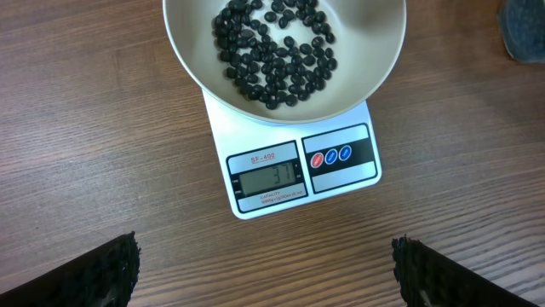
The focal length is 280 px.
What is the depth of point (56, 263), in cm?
25.5
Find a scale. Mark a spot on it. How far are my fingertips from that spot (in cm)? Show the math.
Where the fingertips would meet: at (270, 252), depth ≈ 9.5 cm
Scale: at (294, 165), depth ≈ 26.2 cm
Ahead = object depth − fingertip depth = 26.2 − 9.5 = 16.7 cm
Right of the fingertips ≈ 2.1 cm
Down from the fingertips ≈ -2.3 cm
Total distance = √(ahead² + right² + down²) = √(16.7² + 2.1² + (-2.3)²) = 17.0 cm
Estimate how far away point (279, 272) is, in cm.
27.4
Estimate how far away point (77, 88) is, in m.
0.269
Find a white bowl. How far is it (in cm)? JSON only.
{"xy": [368, 21], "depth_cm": 22.7}
